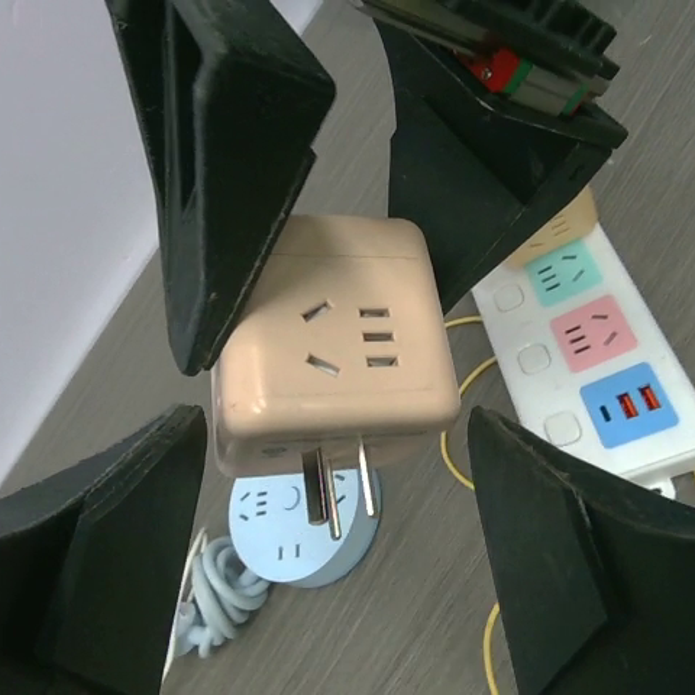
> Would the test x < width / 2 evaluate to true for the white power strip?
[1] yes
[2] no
[2]
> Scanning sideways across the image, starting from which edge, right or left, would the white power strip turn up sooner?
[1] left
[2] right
[2]
